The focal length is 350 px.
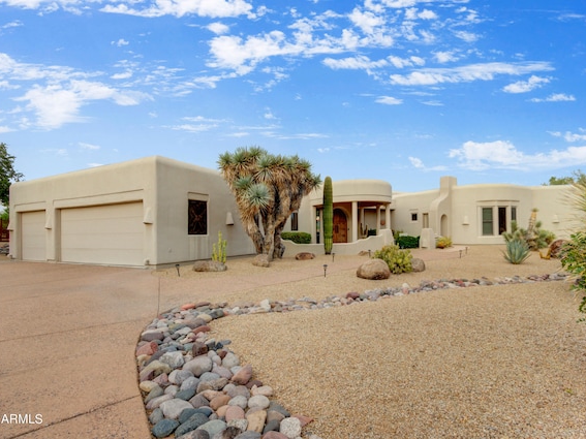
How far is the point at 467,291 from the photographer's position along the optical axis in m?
6.74

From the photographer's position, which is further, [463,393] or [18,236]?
[18,236]

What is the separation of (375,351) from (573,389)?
5.57ft

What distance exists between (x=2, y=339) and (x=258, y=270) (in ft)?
22.9

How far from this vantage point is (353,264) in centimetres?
1207

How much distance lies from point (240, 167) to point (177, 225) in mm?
3049

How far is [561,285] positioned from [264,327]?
20.7 ft

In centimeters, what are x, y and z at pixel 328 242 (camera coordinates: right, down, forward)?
(164, 106, 1636)

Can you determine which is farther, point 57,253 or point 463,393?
point 57,253

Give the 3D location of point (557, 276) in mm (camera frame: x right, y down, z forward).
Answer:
(6540, 1406, 8608)

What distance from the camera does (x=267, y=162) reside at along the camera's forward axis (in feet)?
41.6

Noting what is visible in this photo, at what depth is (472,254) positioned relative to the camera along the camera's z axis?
15.3 m

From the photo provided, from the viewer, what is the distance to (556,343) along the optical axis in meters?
3.87

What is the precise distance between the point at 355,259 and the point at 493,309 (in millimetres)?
8666

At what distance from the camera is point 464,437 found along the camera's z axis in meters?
2.41

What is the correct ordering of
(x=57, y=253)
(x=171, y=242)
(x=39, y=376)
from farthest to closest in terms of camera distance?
(x=57, y=253), (x=171, y=242), (x=39, y=376)

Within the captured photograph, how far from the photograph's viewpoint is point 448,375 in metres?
3.21

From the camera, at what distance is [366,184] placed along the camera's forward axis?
18678 mm

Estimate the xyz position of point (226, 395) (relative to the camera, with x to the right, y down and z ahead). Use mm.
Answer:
(-584, 1558, 3145)

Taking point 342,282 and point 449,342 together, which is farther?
point 342,282

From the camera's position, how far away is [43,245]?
1624 centimetres

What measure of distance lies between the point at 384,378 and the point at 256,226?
10534 millimetres

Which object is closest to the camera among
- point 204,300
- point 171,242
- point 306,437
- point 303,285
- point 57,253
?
point 306,437
